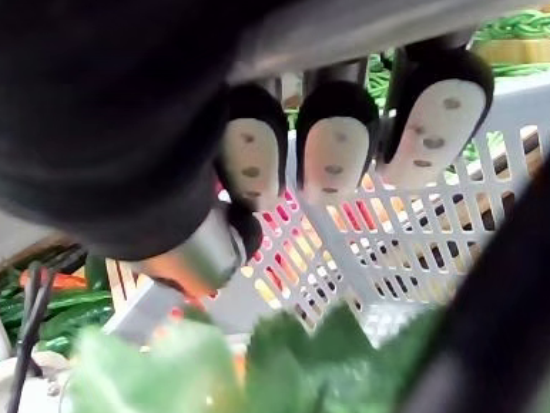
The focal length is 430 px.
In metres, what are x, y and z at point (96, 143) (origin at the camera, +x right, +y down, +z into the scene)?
(-0.025, -0.009, 0.060)

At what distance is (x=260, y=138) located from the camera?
3.64 inches

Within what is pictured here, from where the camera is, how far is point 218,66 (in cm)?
6.4

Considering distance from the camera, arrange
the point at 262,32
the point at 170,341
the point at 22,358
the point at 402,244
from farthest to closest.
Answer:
the point at 402,244 → the point at 22,358 → the point at 170,341 → the point at 262,32

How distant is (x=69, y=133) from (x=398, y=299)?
33.0 centimetres

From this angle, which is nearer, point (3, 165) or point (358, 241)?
point (3, 165)

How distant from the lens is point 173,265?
9.2 centimetres

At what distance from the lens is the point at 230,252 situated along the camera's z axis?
0.103 metres

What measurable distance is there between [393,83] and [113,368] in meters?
0.106

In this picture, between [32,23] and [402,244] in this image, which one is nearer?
[32,23]

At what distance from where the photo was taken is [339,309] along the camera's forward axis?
0.136 metres

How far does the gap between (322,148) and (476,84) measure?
0.033 meters

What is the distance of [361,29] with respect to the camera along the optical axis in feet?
0.208

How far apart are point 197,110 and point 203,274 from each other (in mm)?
45

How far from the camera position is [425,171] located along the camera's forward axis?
11.2 cm

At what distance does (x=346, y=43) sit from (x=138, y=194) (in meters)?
0.041

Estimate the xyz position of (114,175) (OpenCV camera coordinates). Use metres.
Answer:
(-0.025, -0.005, 0.067)

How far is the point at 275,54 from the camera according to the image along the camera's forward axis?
67 millimetres

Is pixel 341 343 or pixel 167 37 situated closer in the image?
pixel 167 37

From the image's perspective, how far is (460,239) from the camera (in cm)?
29.7

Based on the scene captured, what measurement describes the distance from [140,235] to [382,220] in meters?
0.264

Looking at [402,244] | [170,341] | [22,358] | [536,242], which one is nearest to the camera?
[536,242]

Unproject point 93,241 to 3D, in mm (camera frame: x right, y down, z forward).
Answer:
(-34, 6, 78)
